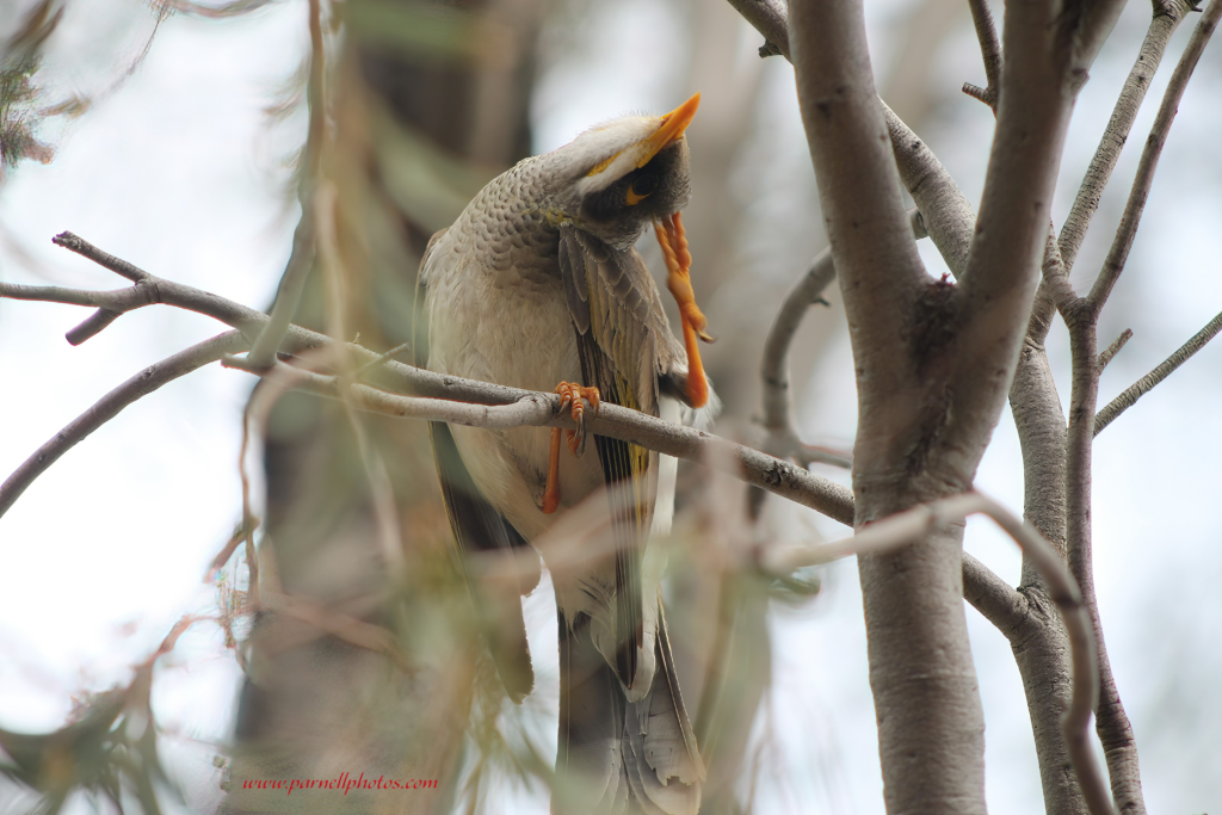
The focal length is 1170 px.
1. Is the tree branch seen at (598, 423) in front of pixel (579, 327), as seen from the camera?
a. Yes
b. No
a. Yes
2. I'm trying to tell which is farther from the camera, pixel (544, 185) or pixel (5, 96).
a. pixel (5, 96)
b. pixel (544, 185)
b. pixel (544, 185)
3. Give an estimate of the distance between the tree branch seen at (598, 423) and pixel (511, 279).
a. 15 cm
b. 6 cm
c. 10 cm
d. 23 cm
a. 15 cm
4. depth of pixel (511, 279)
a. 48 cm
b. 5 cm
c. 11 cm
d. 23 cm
a. 48 cm
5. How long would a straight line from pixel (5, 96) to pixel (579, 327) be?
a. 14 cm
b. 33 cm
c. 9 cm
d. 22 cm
d. 22 cm
